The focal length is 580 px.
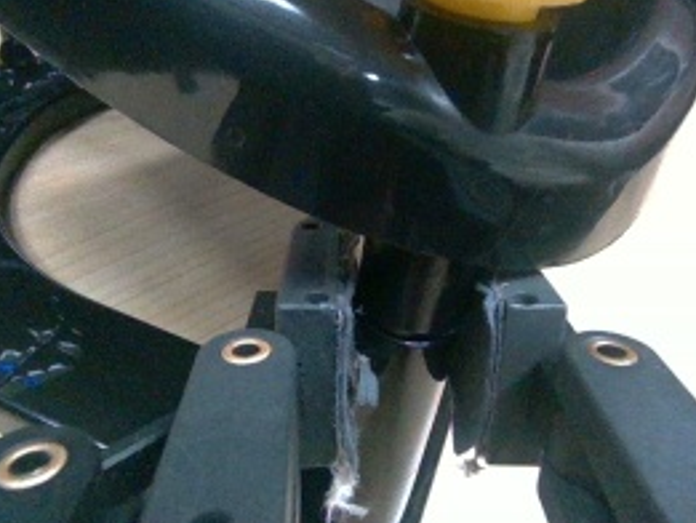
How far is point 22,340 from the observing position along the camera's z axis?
0.508 feet

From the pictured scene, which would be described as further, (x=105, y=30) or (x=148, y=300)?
(x=148, y=300)

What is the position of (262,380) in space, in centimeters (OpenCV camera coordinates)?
(-1.0, 1.4, 6.8)

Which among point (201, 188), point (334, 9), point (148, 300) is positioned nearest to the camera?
point (334, 9)

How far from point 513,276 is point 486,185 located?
0.083 feet

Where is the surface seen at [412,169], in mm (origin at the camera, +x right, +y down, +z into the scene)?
(7, -10, 61)

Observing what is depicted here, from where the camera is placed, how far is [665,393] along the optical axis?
0.219 feet

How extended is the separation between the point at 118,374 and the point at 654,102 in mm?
135

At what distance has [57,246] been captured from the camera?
200mm

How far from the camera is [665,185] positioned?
0.285m

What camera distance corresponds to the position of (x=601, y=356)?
2.93 inches

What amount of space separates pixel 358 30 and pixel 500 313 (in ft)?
0.134

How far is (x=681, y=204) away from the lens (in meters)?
0.272

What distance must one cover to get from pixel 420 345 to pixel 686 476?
0.040 metres

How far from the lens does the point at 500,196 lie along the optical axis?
0.062 m

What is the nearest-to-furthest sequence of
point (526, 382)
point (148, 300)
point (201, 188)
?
point (526, 382) < point (148, 300) < point (201, 188)

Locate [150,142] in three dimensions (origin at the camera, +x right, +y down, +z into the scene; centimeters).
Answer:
(-9.0, -5.4, 26.0)

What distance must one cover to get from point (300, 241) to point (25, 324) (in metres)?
0.106

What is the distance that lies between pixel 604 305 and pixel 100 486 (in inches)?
7.51

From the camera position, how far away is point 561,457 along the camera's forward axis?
0.246 feet

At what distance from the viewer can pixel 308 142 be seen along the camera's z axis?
0.061 metres
